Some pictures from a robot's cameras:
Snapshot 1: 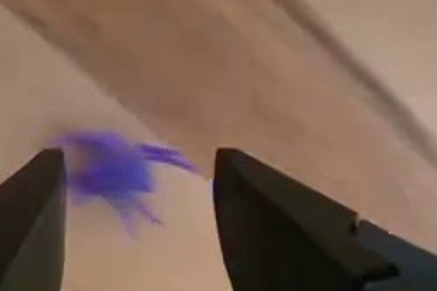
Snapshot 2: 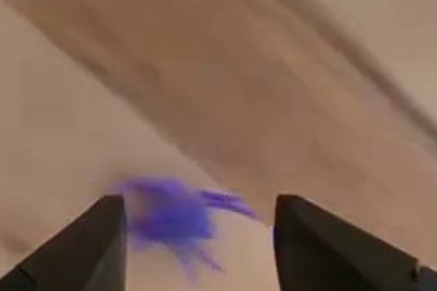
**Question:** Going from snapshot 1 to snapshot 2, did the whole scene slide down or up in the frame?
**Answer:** down

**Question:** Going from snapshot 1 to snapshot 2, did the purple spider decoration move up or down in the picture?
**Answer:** down

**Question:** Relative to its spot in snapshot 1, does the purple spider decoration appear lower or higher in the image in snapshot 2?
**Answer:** lower

